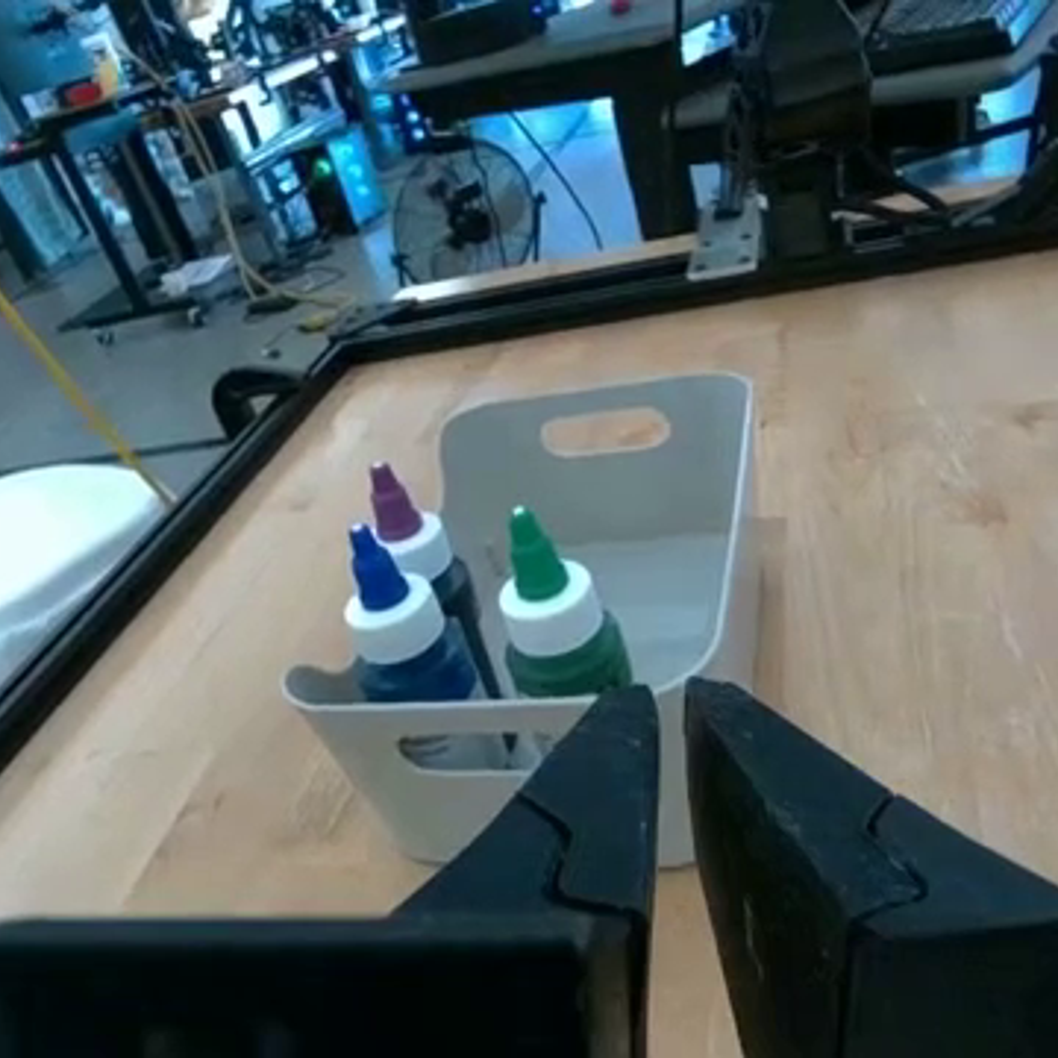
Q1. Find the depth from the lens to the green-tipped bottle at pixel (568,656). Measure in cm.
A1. 26.5cm

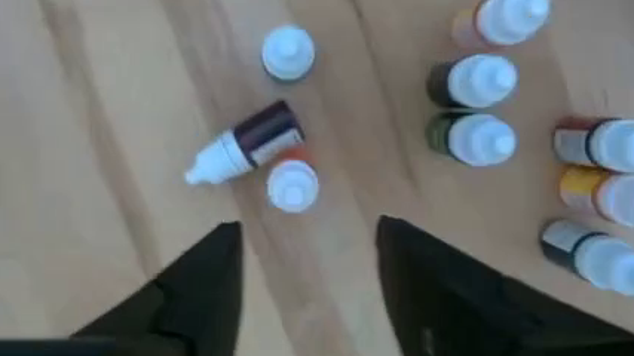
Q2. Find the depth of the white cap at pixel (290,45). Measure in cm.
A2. 15.3cm

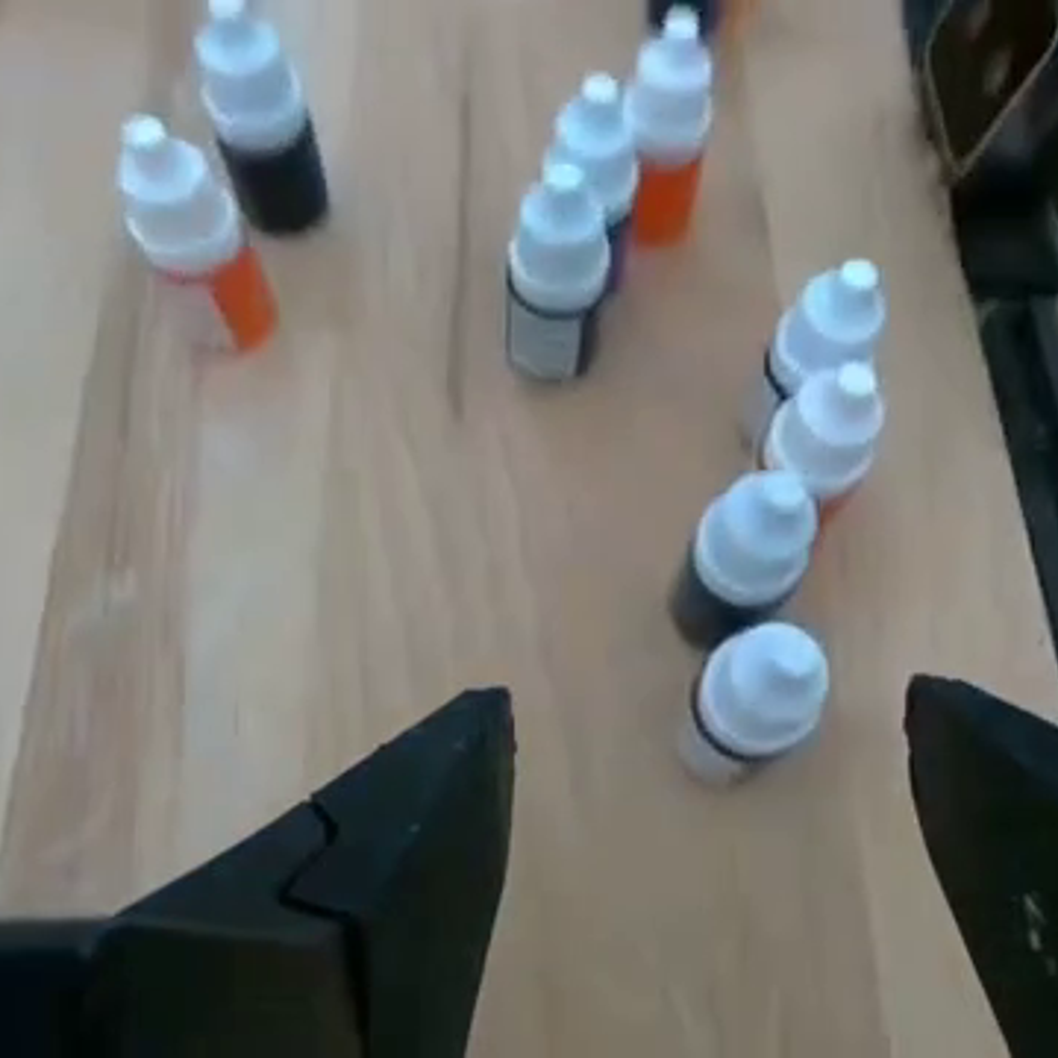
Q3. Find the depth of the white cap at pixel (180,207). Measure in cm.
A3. 16.7cm

